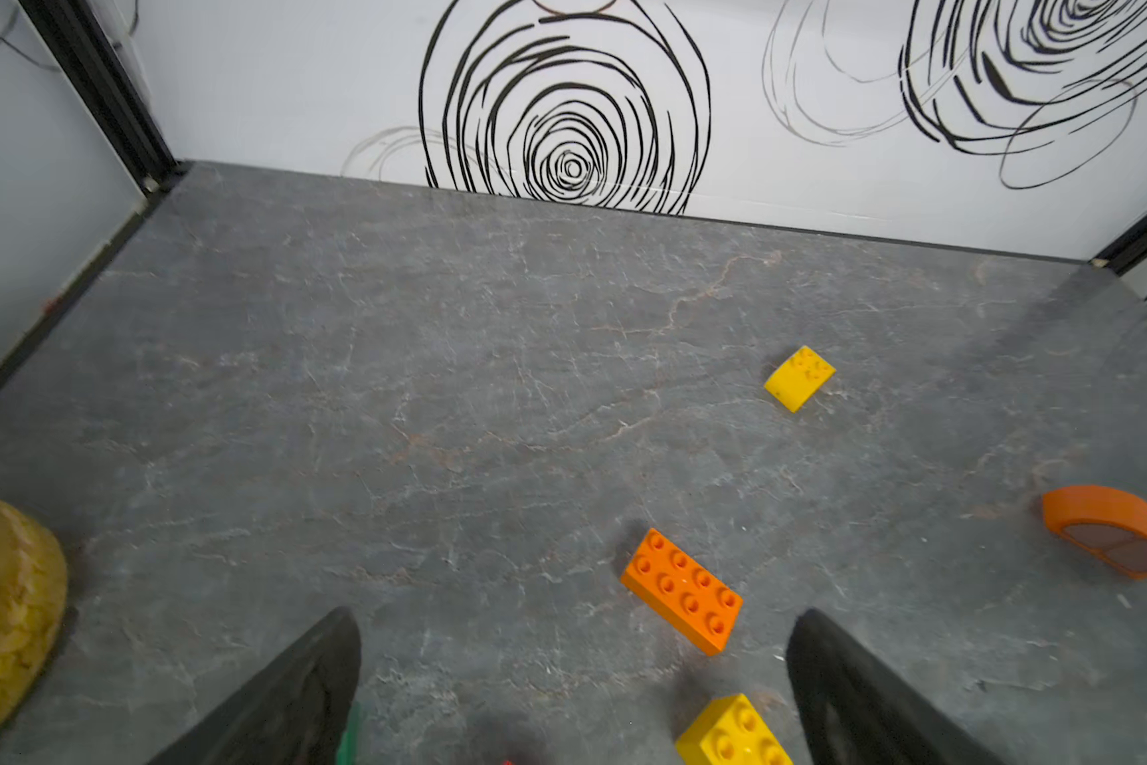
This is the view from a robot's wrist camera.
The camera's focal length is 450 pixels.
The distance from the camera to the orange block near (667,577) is 10 inches.
